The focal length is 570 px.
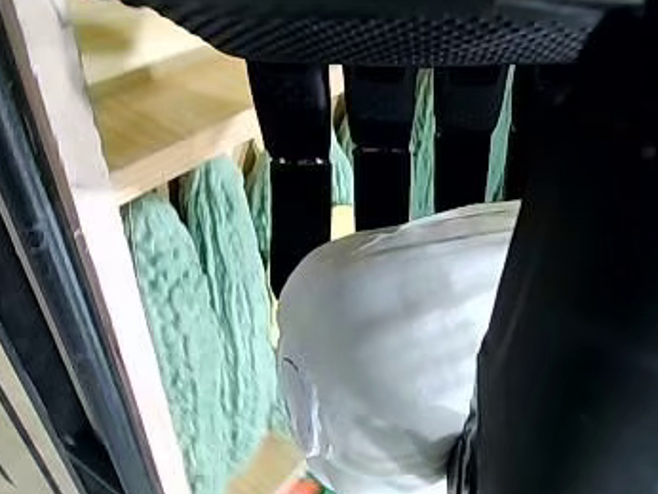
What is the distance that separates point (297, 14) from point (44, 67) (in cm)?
15.5

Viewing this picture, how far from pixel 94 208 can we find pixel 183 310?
0.307 feet

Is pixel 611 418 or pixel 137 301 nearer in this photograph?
pixel 611 418

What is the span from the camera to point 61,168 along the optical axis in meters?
0.219

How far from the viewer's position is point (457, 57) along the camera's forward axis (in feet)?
0.261

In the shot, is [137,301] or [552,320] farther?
[137,301]

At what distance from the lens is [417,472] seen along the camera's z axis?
4.11 inches

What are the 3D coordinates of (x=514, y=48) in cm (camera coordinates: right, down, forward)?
(2.5, -2.7, 7.4)

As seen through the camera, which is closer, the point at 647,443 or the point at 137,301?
the point at 647,443

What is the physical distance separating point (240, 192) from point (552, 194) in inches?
11.89

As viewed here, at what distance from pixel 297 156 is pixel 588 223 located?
102 millimetres

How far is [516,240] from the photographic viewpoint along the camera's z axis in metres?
0.063

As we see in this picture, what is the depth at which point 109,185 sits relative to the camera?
247mm

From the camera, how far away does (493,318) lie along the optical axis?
0.069 metres

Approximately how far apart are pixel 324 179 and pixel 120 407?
21.5cm

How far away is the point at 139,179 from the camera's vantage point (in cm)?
26.8

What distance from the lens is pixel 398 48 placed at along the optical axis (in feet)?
0.262

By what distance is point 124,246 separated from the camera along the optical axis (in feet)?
0.878

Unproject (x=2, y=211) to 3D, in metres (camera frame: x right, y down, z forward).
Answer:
(-0.117, -0.014, 0.235)

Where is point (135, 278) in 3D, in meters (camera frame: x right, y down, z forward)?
(-0.085, 0.014, 0.280)
